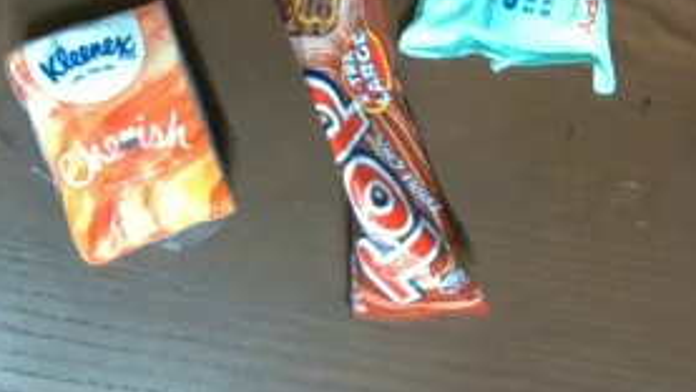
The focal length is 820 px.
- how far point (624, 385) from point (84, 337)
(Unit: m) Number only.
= 0.225
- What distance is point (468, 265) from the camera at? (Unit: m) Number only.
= 0.331
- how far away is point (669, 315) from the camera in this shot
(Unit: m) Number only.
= 0.360
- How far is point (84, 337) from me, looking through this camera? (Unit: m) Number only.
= 0.297
